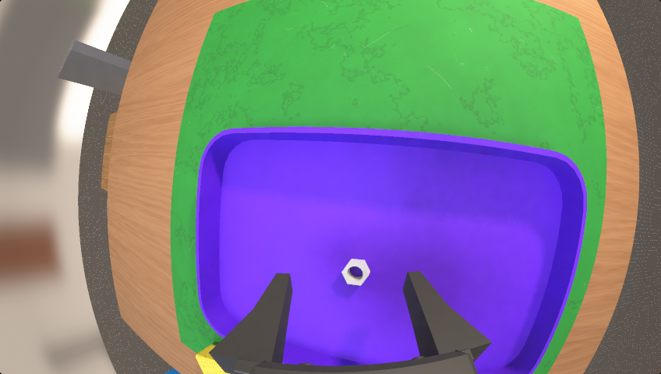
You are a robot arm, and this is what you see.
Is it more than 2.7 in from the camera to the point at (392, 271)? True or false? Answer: True
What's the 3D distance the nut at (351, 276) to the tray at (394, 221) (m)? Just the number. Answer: 0.048
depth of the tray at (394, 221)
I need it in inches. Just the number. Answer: 5.9
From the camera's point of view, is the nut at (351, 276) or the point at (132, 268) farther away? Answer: point at (132, 268)
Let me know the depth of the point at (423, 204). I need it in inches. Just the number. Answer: 5.7
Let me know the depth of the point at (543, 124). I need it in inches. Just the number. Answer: 4.7
